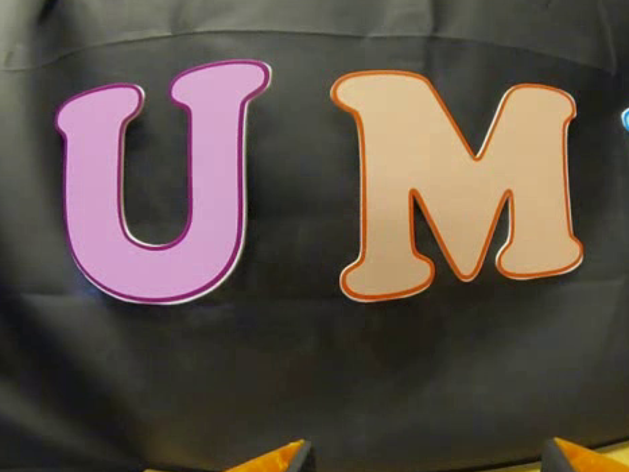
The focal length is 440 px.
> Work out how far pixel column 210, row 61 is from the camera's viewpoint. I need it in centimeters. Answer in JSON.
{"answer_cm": 52.8}
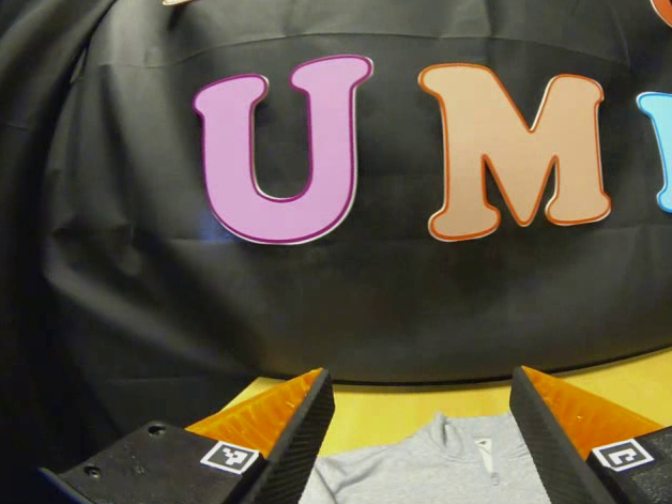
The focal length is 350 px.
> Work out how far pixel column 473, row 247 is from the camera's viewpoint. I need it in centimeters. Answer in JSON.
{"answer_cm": 50.5}
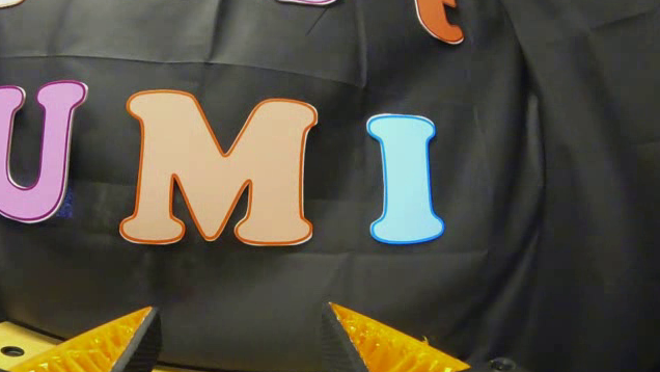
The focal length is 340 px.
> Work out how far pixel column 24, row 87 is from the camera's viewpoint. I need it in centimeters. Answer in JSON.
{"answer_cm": 43.3}
